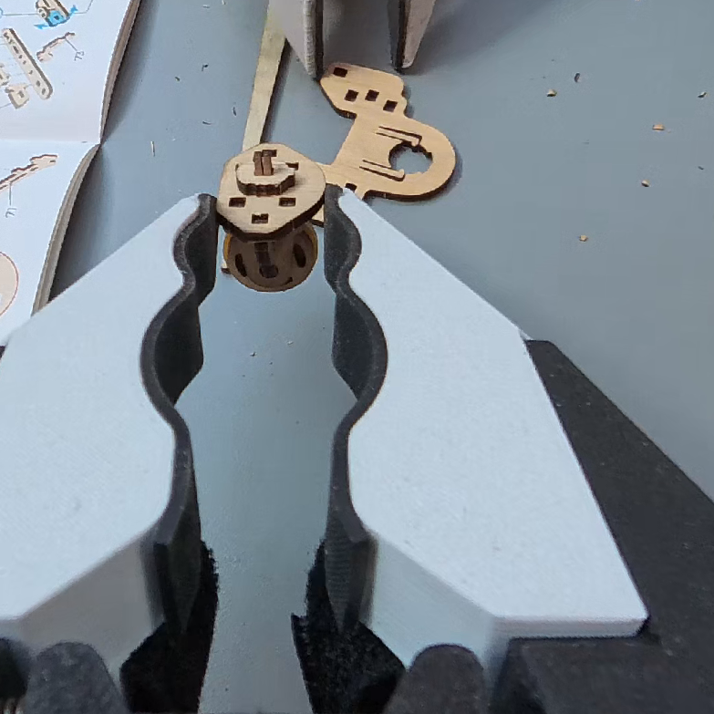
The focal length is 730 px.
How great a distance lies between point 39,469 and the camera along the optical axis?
0.076 m

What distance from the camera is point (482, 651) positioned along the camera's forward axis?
0.225 feet

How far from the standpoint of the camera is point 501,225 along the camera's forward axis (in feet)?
0.654

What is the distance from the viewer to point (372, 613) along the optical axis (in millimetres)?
77

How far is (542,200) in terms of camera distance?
0.202 m

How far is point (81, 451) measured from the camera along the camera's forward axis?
0.079 meters

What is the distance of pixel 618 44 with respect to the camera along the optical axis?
8.77 inches

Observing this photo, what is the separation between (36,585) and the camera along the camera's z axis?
67 millimetres
